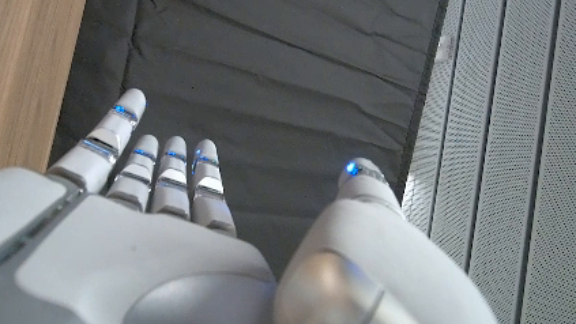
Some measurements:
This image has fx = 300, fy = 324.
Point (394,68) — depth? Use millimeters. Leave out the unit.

864

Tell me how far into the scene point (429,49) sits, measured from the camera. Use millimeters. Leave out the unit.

907

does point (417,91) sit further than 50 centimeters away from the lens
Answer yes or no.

Yes.

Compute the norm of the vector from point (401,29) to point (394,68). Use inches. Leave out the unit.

3.9

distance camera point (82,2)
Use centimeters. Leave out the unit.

39.2

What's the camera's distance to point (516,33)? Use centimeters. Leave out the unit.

146.2

